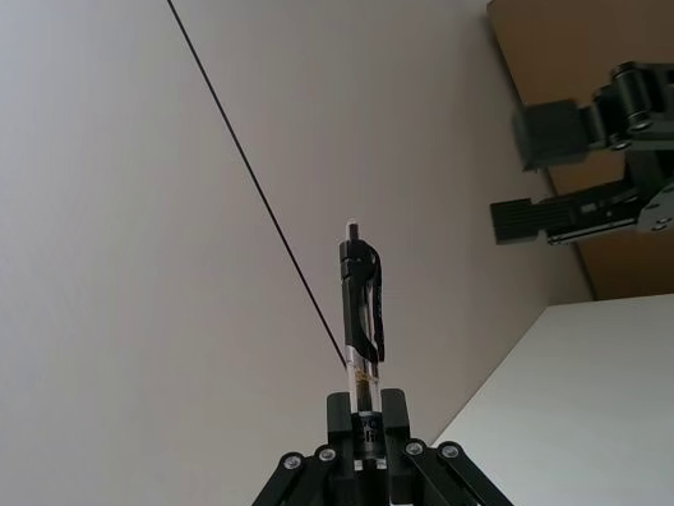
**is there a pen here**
yes

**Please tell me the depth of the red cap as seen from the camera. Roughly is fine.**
I can't see the red cap here.

